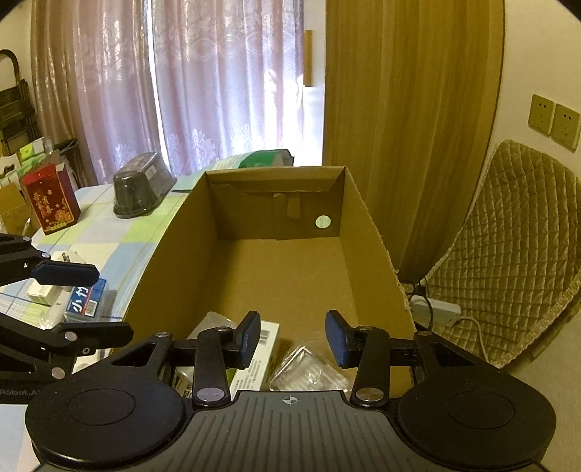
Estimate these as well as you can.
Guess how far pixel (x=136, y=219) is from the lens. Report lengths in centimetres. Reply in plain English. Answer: Estimated at 52.1 centimetres.
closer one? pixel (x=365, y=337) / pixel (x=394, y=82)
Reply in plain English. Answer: It's pixel (x=365, y=337).
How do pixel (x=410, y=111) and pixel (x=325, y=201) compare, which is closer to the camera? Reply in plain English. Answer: The nearer one is pixel (x=325, y=201).
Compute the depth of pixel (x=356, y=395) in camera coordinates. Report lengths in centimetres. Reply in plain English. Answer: It's about 5.6 centimetres away.
